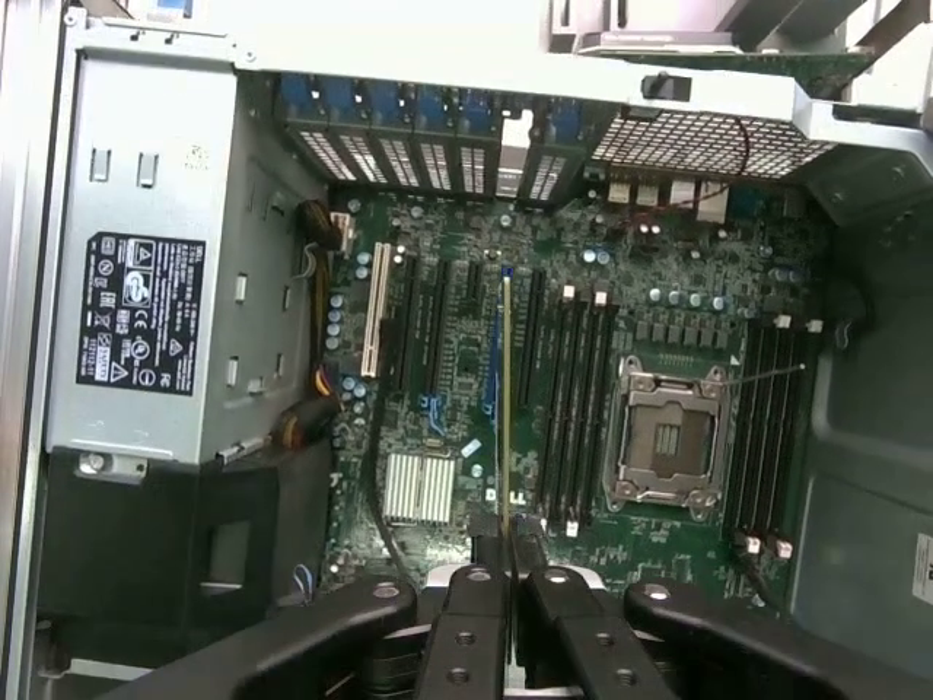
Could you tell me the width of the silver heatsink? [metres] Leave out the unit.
0.044

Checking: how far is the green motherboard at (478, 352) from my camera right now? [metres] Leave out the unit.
0.378

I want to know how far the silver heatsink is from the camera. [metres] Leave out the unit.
0.375

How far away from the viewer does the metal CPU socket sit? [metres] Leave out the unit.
0.374

